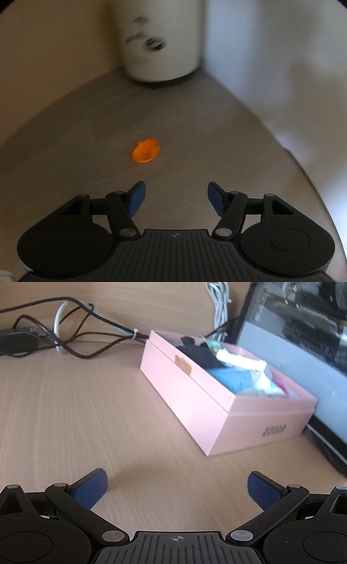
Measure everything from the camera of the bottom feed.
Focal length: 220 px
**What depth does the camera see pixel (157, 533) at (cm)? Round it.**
6 centimeters

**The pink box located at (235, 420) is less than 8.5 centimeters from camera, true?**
No

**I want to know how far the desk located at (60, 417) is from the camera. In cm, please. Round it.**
20 centimeters

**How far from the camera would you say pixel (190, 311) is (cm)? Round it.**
43 centimeters

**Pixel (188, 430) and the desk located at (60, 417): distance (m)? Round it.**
0.13 meters

